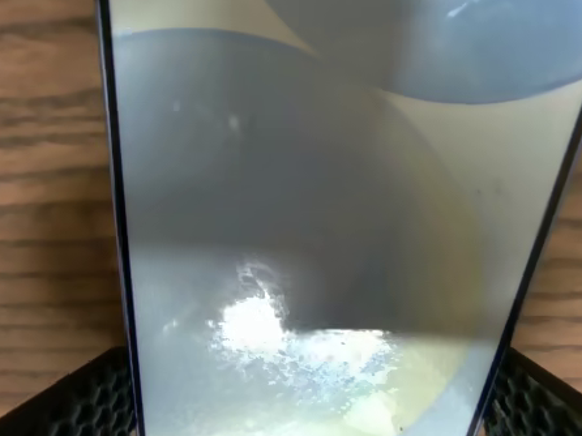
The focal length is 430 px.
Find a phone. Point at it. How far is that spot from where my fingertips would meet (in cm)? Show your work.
Where the fingertips would meet: at (295, 371), depth ≈ 9.5 cm
Phone: at (349, 120), depth ≈ 6.9 cm
Forward = object depth − fingertip depth = 6.9 − 9.5 = -2.6 cm
Right of the fingertips ≈ 0.9 cm
Down from the fingertips ≈ -5.0 cm
Total distance = √(forward² + right² + down²) = √((-2.6)² + 0.9² + (-5.0)²) = 5.7 cm
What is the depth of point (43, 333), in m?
0.10
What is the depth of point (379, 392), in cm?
8.9
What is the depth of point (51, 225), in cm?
8.5
